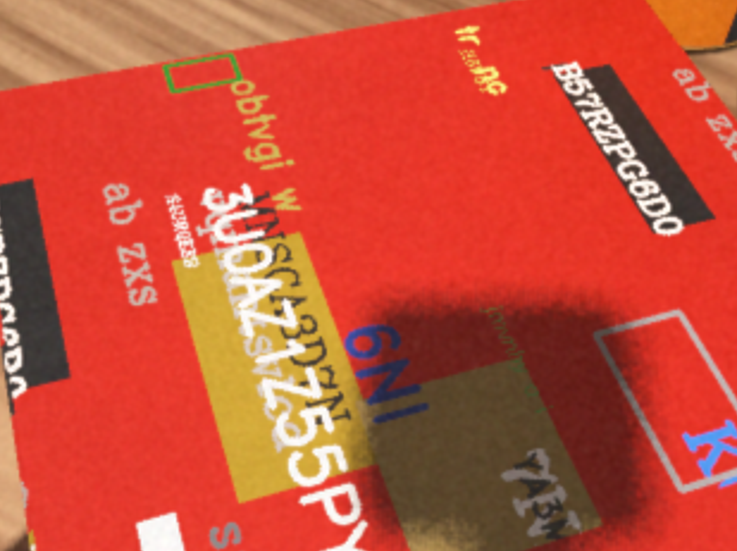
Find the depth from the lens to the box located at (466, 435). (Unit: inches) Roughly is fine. about 6 in
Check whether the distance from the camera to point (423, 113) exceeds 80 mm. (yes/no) yes
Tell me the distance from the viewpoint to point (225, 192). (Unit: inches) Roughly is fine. about 7 in
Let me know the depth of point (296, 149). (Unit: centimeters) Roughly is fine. about 18 cm
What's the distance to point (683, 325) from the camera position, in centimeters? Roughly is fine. about 17 cm
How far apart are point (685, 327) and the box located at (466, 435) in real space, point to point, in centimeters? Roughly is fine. about 4 cm
